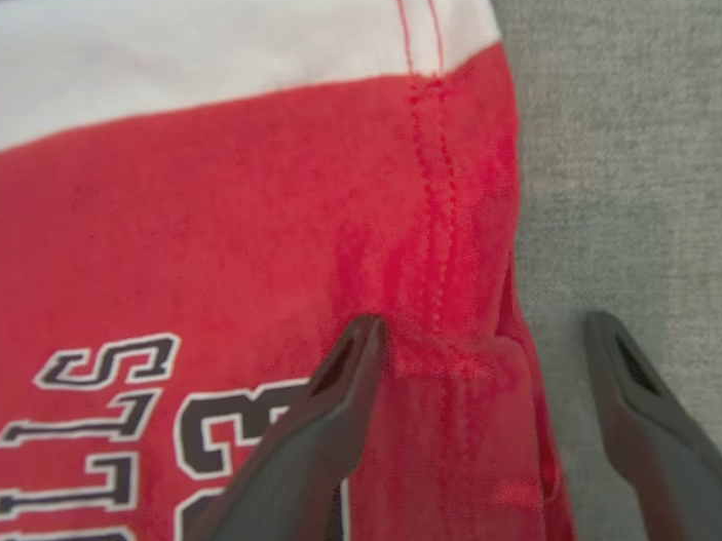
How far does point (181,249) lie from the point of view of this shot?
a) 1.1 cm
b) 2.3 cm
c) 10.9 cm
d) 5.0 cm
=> c
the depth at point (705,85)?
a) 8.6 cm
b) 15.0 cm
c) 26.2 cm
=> a
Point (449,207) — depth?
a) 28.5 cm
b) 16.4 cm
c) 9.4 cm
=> c
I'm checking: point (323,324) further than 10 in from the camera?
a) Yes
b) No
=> b
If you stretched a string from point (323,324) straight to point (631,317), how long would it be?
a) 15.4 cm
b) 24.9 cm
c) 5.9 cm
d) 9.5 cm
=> c
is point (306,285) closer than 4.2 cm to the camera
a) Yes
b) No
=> b
